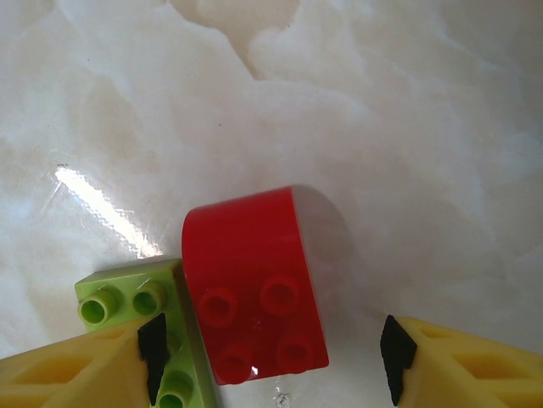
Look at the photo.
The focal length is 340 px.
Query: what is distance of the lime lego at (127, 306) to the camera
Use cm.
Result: Maybe 9.8 centimetres.
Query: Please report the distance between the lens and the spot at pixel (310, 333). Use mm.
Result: That's 87 millimetres.
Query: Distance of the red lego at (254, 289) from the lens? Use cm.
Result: Around 8.6 centimetres.
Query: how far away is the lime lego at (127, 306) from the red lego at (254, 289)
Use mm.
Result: That's roughly 41 millimetres.
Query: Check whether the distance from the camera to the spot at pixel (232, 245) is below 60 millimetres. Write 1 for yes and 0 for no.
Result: 0
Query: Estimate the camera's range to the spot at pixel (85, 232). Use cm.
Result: It's 10.7 centimetres away.
